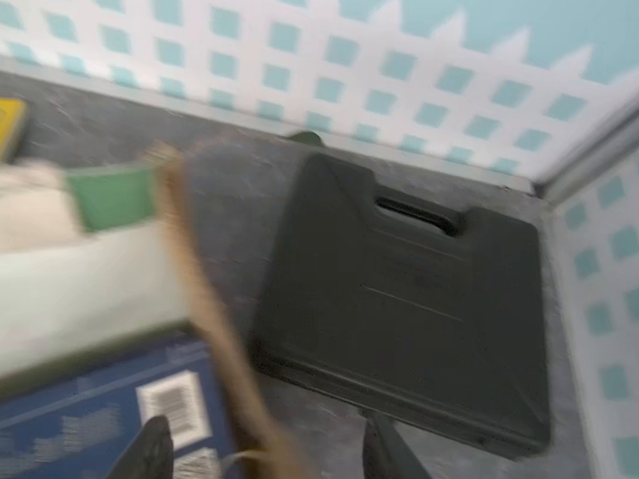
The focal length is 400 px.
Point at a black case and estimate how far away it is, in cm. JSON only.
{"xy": [402, 310], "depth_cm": 32.2}
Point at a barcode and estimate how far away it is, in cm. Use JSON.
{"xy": [173, 398], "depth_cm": 22.9}
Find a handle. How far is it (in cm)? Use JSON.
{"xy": [422, 209], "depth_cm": 39.4}
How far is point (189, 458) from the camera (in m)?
0.215
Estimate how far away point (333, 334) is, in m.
0.306
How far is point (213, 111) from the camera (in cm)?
49.8
